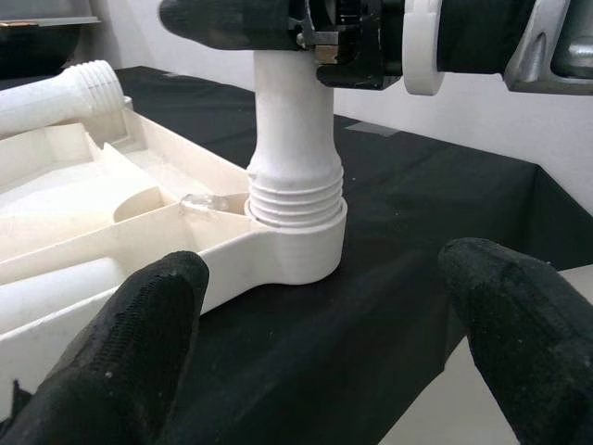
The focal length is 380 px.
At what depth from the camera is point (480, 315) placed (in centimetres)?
8.1

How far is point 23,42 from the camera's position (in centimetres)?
83.3

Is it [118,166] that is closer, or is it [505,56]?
[505,56]

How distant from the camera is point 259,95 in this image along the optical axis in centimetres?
17.3

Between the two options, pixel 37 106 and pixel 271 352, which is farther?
pixel 37 106

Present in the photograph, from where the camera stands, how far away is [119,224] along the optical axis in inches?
7.33

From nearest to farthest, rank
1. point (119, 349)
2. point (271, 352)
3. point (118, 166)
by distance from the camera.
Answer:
point (119, 349)
point (271, 352)
point (118, 166)

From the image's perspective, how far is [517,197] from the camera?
0.330 metres

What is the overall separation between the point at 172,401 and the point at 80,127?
0.345 metres

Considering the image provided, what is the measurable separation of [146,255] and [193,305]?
12.6cm

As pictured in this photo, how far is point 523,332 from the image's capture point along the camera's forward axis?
0.221 feet

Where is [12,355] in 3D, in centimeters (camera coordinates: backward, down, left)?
(-12.8, 4.5, 9.8)

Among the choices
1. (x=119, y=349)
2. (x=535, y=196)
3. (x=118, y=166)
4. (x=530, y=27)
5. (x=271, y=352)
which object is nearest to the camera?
(x=119, y=349)

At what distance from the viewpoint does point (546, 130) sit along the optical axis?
0.358m

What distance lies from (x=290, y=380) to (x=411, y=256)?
112 mm

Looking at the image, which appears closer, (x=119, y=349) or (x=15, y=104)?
(x=119, y=349)

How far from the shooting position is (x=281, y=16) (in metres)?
0.136

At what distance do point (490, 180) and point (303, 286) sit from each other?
21.9cm

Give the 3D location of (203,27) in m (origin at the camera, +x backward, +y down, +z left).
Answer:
(-0.152, -0.078, 0.040)

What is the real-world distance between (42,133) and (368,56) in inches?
12.84

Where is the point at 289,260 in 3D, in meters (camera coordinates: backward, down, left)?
(-0.196, 0.020, 0.006)

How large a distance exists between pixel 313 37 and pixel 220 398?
0.144 meters

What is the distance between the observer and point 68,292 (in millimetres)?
159
